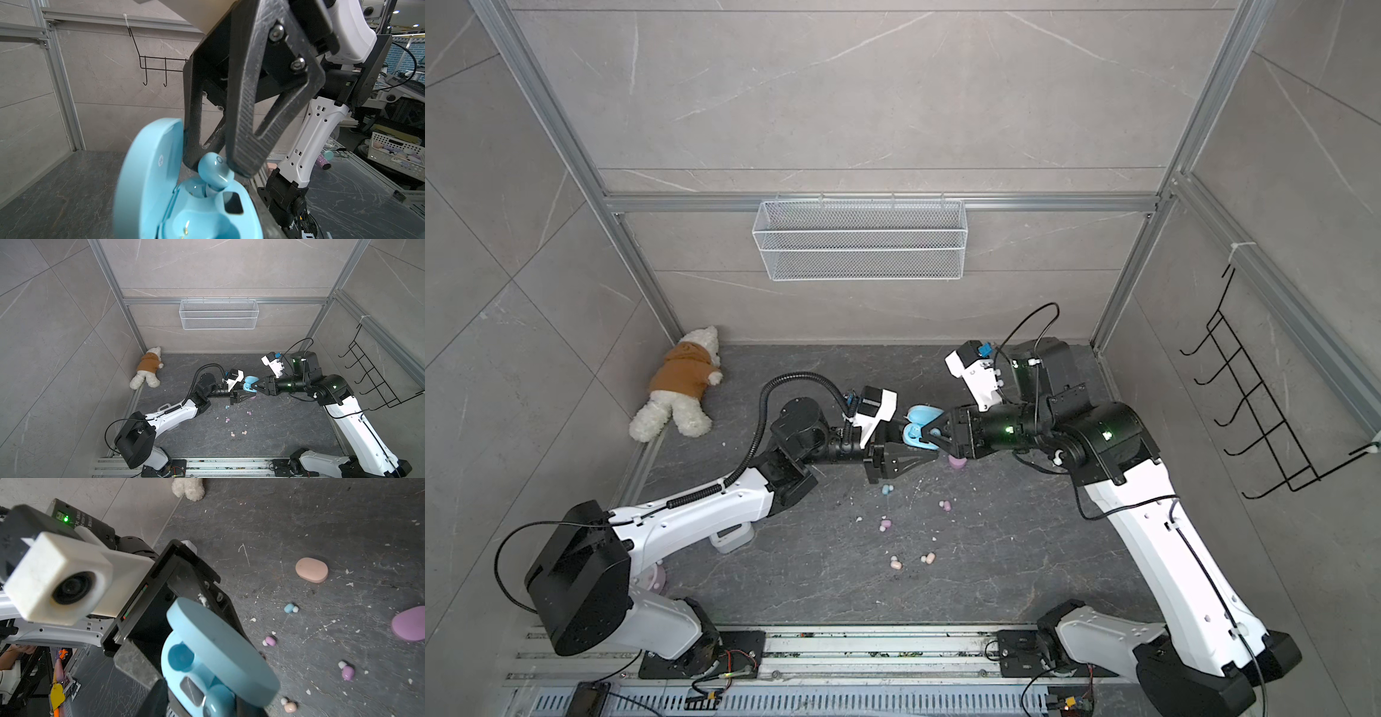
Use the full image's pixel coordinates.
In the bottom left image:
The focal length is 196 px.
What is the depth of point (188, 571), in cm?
13.4
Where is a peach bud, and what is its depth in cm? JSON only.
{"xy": [290, 707], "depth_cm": 35.6}
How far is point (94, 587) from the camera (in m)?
0.10
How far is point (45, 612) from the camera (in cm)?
8.5
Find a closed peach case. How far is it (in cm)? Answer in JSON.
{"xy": [312, 569], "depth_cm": 39.2}
